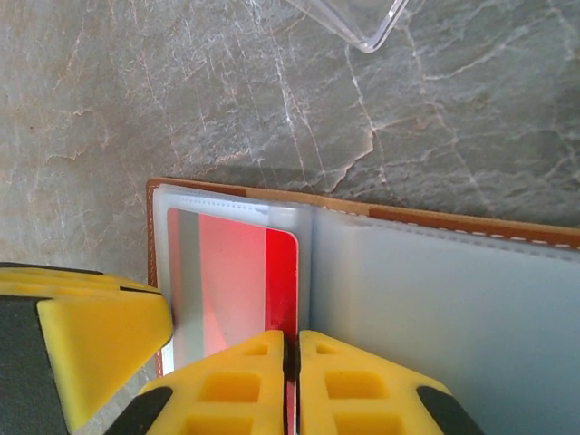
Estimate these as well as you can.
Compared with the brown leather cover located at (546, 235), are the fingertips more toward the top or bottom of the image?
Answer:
bottom
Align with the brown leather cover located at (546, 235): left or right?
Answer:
right
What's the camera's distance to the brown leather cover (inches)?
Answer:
approximately 2.4 inches
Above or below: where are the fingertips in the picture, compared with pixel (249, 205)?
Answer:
below
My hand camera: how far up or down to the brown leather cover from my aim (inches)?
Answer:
1.7 inches up
